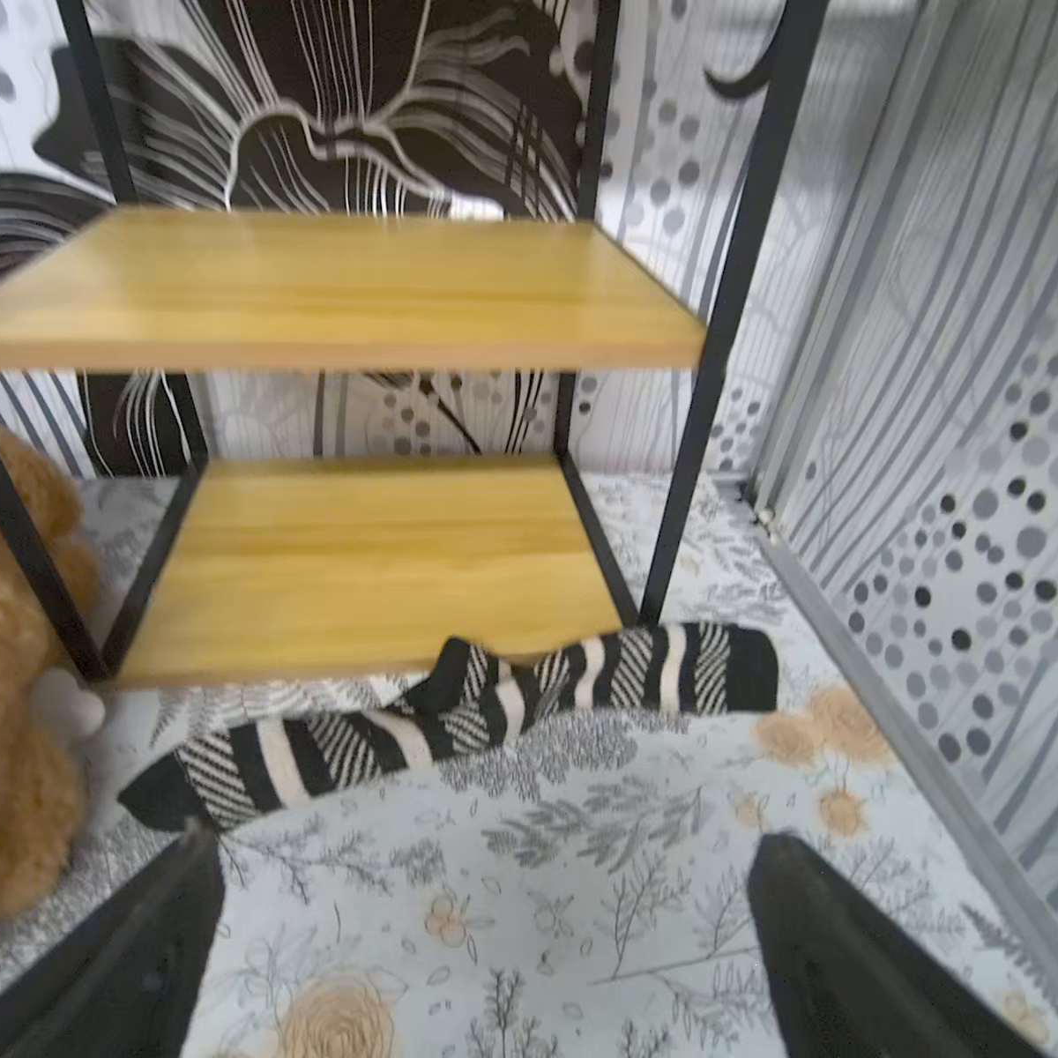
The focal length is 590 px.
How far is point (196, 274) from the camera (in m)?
0.274
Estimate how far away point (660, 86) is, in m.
0.401
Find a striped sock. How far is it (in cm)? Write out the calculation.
Location: (473, 715)
Edge pixels: (130, 781), (772, 642)
Size in pixels = sqrt((772 - 130)^2 + (781 - 642)^2) = 657 px
True size: about 31.8 cm
Depth = focal length * true size / size in pixels = 590 * 31.8 / 657 = 28.6 cm
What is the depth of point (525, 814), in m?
0.272
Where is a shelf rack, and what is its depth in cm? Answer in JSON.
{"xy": [325, 294], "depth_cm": 26.3}
